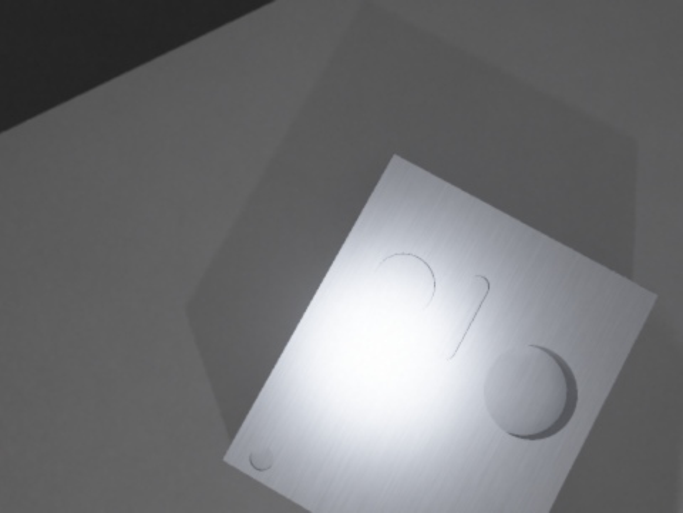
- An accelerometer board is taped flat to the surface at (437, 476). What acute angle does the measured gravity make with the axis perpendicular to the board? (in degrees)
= 0
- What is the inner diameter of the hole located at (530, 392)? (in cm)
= 5.2
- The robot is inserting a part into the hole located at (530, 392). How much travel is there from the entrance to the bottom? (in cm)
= 2.0
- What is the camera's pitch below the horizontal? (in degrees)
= 83
